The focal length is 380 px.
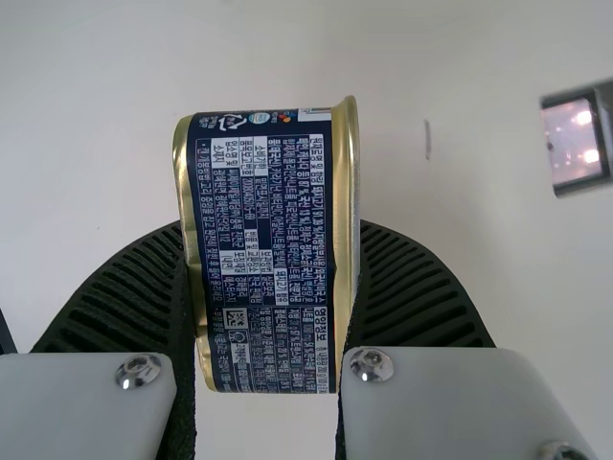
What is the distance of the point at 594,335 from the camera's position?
0.810 ft

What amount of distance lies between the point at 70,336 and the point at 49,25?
217mm

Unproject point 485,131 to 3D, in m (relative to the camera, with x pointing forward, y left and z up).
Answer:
(0.227, -0.108, 0.059)

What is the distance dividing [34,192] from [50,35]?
9.1cm

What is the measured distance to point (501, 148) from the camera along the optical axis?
0.228 meters

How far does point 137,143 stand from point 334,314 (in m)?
0.179

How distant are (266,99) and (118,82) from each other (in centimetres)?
8.7

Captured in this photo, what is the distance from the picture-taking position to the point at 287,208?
0.315 feet

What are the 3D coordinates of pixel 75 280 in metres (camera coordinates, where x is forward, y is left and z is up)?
(0.234, 0.146, -0.032)

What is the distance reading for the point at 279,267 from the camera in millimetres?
100

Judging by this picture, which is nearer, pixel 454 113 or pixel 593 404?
pixel 454 113

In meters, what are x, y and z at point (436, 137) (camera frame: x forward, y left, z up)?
(0.227, -0.078, 0.056)

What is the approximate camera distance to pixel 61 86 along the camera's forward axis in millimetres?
217

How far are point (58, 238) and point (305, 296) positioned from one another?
200 mm

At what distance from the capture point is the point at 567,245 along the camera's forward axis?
238 mm

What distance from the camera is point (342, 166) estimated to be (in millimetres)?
93

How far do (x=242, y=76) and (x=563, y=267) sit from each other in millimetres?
234

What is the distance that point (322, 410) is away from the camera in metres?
0.250

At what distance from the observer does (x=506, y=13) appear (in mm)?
217
